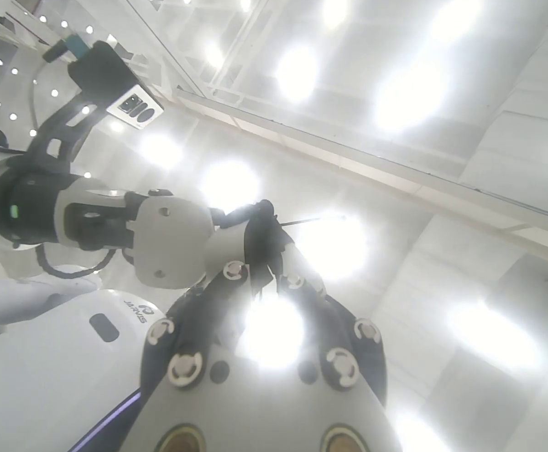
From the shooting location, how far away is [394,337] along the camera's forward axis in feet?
7.07

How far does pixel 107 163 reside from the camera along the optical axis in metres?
4.62

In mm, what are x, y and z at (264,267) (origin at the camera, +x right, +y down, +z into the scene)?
(-6, 27, 131)

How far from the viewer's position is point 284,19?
294.0 cm

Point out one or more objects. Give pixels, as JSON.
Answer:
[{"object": "zip tie", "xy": [306, 221]}]

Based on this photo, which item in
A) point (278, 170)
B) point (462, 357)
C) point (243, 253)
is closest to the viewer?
point (243, 253)

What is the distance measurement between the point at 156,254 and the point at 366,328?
145mm

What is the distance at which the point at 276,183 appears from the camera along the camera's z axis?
3089mm

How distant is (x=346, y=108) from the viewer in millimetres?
2752

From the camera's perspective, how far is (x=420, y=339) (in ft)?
6.75

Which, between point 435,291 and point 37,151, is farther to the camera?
point 435,291

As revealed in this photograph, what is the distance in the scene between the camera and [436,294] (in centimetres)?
208.2

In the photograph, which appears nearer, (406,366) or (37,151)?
(37,151)

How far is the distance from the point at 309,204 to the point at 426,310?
175.4 cm

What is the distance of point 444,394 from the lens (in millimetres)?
1963

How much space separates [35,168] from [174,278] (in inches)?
5.18

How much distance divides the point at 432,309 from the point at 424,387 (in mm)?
727

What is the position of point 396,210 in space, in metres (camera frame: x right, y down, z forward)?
(1.540, -0.195, 2.616)
